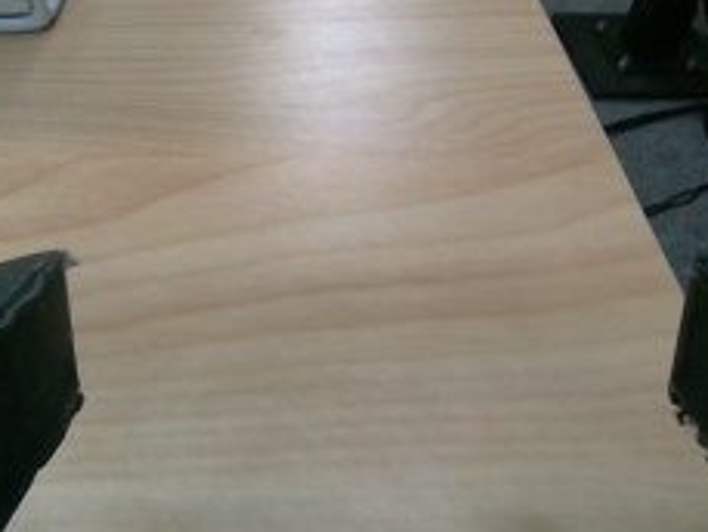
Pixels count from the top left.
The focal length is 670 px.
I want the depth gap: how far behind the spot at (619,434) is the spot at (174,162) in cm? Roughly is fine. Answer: About 4 centimeters.
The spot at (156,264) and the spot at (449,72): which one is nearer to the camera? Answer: Closer: the spot at (156,264)
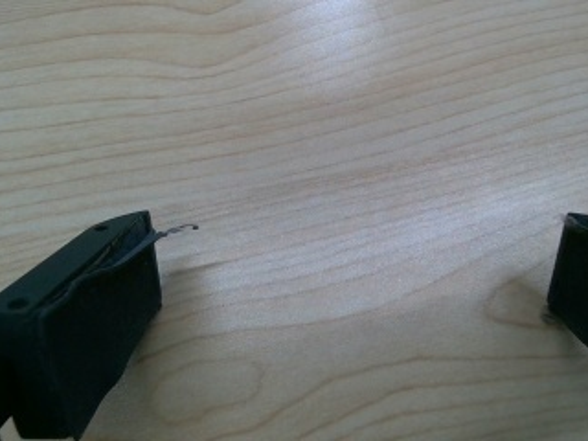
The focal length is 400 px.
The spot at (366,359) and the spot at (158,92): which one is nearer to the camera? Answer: Closer: the spot at (366,359)
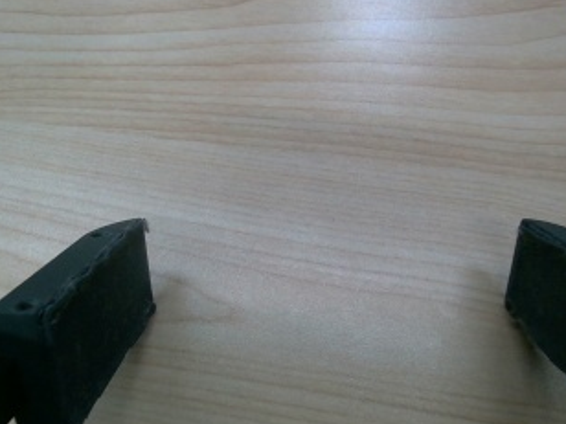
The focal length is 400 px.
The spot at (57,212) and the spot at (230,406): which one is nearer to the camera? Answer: Closer: the spot at (230,406)
